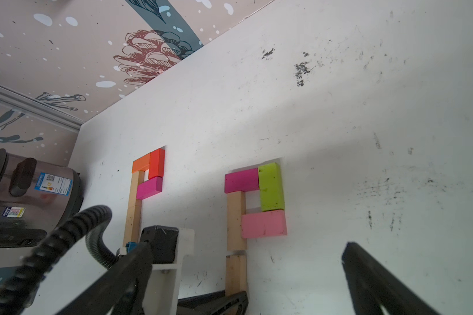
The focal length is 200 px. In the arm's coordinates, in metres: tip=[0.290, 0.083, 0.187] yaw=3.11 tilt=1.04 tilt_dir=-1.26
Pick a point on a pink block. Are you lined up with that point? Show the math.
Pink block: pixel (265, 224)
Spot straight below the gripper: (323, 253)
Error right in the picture ≈ -0.065 m
Error up in the picture ≈ 0.031 m
Picture right, in the arm's axes = (cos(yaw), sin(yaw)) = (cos(3.11), sin(3.11)) = (-1.000, 0.032)
Picture up, in the arm's axes = (-sin(yaw), cos(yaw)) = (-0.032, -1.000)
Move = error right × picture right + error up × picture up = -0.065 × (-1.000, 0.032) + 0.031 × (-0.032, -1.000) = (0.064, -0.033) m
New position = tip + move = (0.290, 0.083) + (0.064, -0.033) = (0.354, 0.050) m
Length of the move = √(0.064² + (-0.033)²) = 0.072 m
Lined up (within 0.02 m)? 0.072 ≥ 0.02, so no
